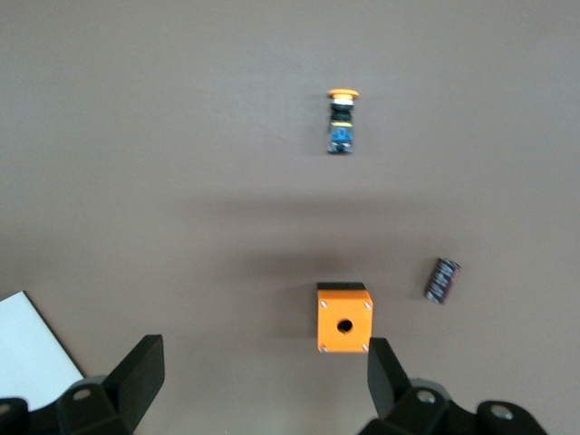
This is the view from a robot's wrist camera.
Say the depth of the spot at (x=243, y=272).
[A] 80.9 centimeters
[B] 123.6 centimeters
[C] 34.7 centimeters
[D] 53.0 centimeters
[D]
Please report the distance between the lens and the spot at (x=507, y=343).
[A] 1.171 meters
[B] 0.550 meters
[B]
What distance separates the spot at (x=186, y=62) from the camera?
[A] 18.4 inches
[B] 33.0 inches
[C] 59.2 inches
[A]
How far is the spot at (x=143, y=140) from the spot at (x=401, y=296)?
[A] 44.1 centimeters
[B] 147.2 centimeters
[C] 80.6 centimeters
[A]
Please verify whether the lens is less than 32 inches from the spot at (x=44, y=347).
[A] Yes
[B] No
[A]
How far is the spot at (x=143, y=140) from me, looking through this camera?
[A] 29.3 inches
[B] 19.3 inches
[B]
